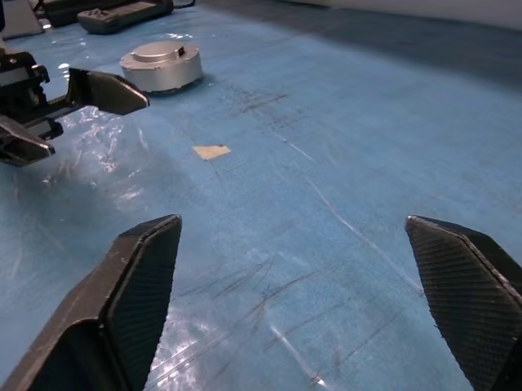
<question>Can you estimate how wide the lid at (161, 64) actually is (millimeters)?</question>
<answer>I'd say 89 millimeters.</answer>
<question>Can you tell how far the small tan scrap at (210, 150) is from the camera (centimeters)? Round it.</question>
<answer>The camera is 27 centimeters from the small tan scrap at (210, 150).</answer>
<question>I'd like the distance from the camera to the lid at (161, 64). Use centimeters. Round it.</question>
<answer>Around 36 centimeters.</answer>
